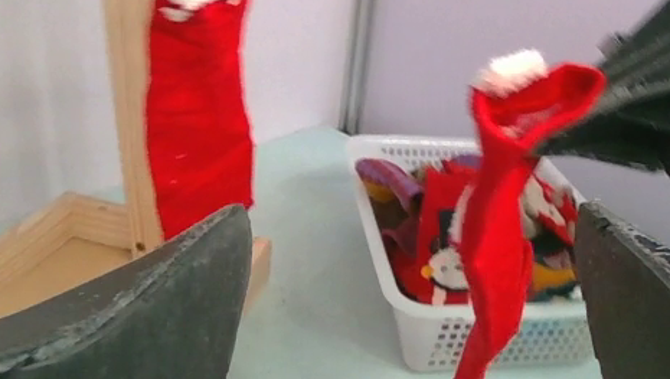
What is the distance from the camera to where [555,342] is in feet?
1.84

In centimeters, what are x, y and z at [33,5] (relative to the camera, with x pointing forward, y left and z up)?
(66.6, 30.5, 19.0)

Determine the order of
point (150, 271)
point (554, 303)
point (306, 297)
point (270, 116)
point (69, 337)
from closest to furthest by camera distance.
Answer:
point (69, 337) → point (150, 271) → point (554, 303) → point (306, 297) → point (270, 116)

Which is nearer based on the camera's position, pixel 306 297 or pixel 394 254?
pixel 394 254

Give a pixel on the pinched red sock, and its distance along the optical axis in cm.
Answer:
(494, 215), 19.6 cm

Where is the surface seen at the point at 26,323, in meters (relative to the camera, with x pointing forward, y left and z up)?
(0.089, 0.040, -0.017)

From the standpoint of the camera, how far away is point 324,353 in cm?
59.9

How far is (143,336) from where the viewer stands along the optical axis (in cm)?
9.7

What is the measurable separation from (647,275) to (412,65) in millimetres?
923

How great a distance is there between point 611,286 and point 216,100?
32.1 cm

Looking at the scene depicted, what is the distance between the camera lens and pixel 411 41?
975mm

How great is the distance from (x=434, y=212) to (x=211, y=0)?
0.32 metres

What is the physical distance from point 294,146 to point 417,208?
40.2 centimetres

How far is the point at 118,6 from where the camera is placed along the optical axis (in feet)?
1.83

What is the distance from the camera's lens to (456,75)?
937 mm

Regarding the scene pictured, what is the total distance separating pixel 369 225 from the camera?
603 mm

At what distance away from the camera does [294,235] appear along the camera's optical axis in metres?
0.77

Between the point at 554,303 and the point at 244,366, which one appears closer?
the point at 554,303
